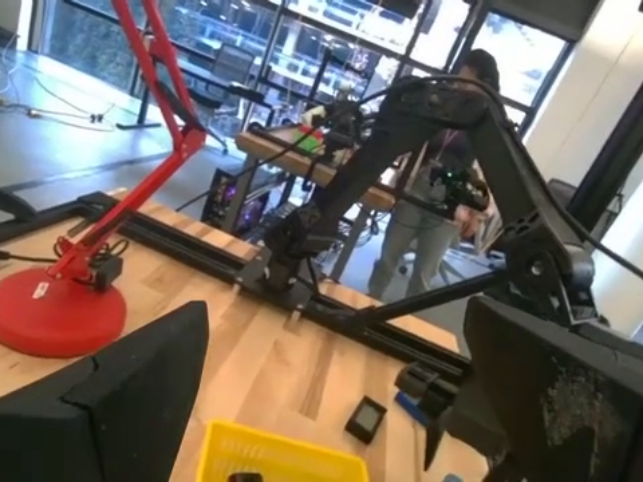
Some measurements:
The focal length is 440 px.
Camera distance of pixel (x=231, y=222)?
2.24 metres
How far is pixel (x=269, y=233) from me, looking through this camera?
0.72 metres
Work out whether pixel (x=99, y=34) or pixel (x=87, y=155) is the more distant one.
Pixel (x=99, y=34)
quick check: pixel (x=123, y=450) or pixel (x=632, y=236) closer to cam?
Pixel (x=123, y=450)
